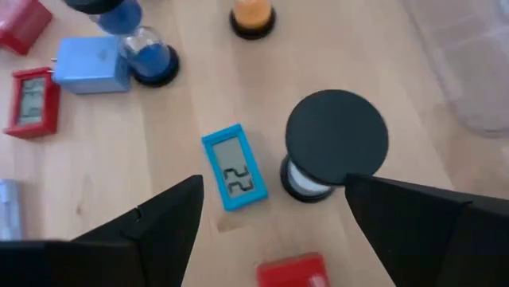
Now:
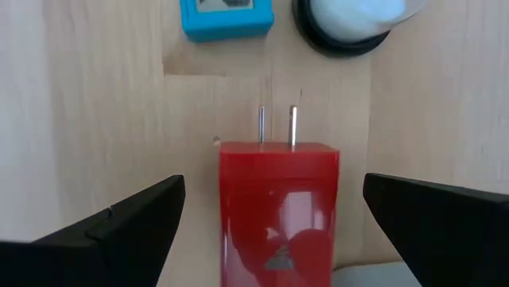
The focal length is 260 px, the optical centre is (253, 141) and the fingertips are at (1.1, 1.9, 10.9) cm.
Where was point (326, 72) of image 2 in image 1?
[308, 212]
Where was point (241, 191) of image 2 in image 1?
out of view
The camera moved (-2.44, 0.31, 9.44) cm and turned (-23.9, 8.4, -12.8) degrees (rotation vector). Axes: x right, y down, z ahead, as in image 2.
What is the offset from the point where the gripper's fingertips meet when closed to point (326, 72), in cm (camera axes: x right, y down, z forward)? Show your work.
Match in image 1: (308, 212)
Lens distortion: small
Corrected for the turn = (308, 212) rotated by (23.9, -8.4, 12.8) degrees = (264, 108)
Disparity in x = 264 - 326 = -62 px
Pixels from centre = 264 - 253 = 11 px
Depth = (focal length × move right - pixels from centre × move ahead) / disparity = (260 × (-2.44) - 11 × 9.44) / (-62) = (-634.4 - 103.84) / (-62) = -738.24 / (-62) = 11.9 cm
Right of the camera = (x - centre x) × depth / focal length = (326 - 253) × 11.9 / 260 = 3.3 cm
Down from the camera = (y - centre y) × depth / focal length = (72 - 141) × 11.9 / 260 = -3.2 cm
Offset = (right, down, depth) - fingertips = (3.3, -3.2, 11.9) - (1.1, 1.9, 10.9) = (2.2, -5.1, 1.0) cm
Is that point where the fingertips would close? no
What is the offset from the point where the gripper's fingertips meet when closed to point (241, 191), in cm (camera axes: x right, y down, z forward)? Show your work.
Match in image 1: out of view, so can't triangulate
Depth ≈ 9.3 cm
Right of the camera = (x - centre x) × depth / focal length = (241 - 253) × 9.3 / 260 = -0.4 cm
Down from the camera = (y - centre y) × depth / focal length = (191 - 141) × 9.3 / 260 = 1.8 cm
Offset = (right, down, depth) - fingertips = (-0.4, 1.8, 9.3) - (1.1, 1.9, 10.9) = (-1.5, -0.1, -1.6) cm
Is that point where the fingertips would close? yes
